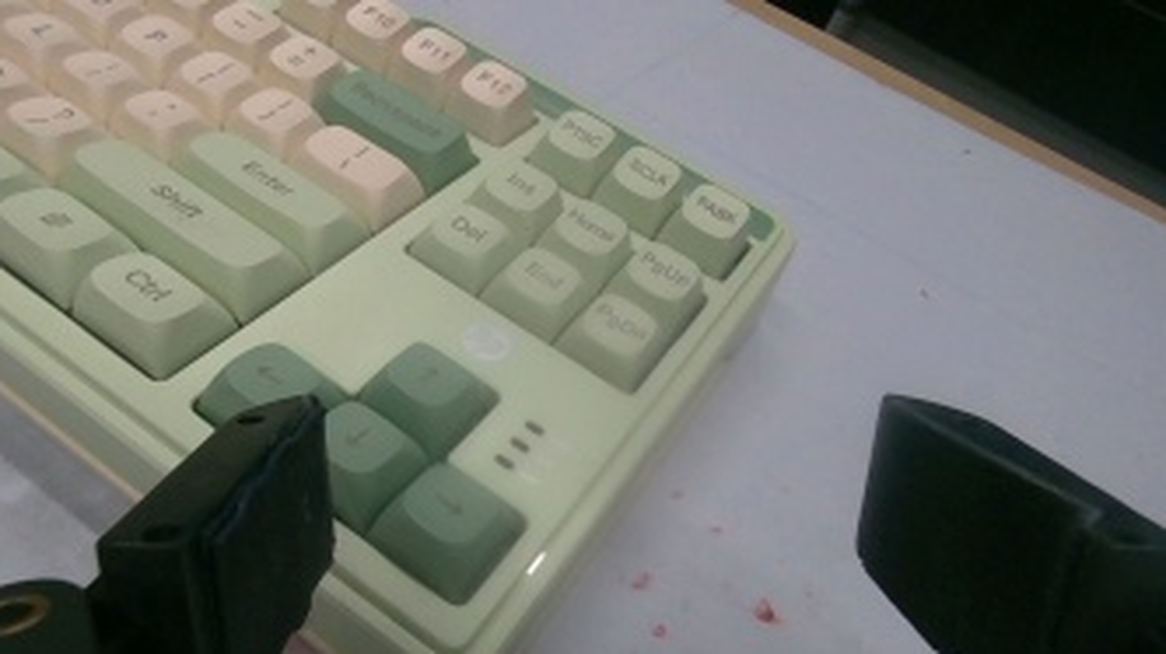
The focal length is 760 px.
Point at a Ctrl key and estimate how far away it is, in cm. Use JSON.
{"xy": [141, 306], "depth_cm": 13.1}
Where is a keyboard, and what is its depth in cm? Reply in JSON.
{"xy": [208, 208], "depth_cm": 14.9}
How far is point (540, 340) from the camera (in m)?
0.156
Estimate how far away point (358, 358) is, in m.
0.143
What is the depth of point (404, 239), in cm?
16.5
